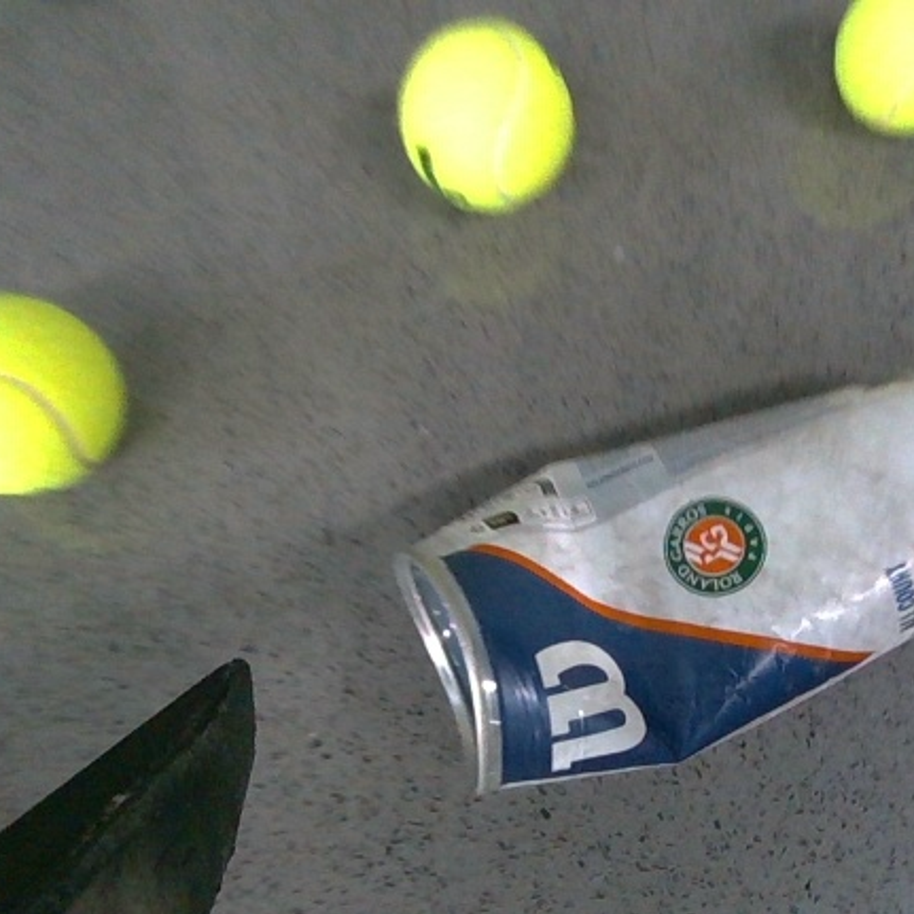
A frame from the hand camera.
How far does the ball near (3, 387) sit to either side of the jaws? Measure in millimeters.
Should be 170 millimeters left.
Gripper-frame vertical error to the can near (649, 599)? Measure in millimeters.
Move 72 millimeters down.
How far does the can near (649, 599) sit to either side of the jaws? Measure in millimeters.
Should be 30 millimeters right.
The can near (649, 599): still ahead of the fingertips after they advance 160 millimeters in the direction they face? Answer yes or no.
no
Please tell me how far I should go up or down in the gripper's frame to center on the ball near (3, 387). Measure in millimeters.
The gripper should go 26 millimeters down.
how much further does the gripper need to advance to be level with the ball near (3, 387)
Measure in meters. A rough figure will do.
Roughly 0.17 meters.
